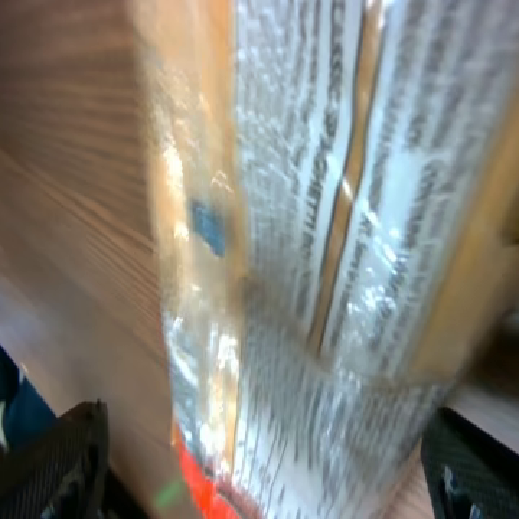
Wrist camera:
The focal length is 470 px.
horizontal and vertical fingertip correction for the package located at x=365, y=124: 2 cm to the right, 6 cm up
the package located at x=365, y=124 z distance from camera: 8 cm
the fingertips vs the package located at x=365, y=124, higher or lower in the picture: lower
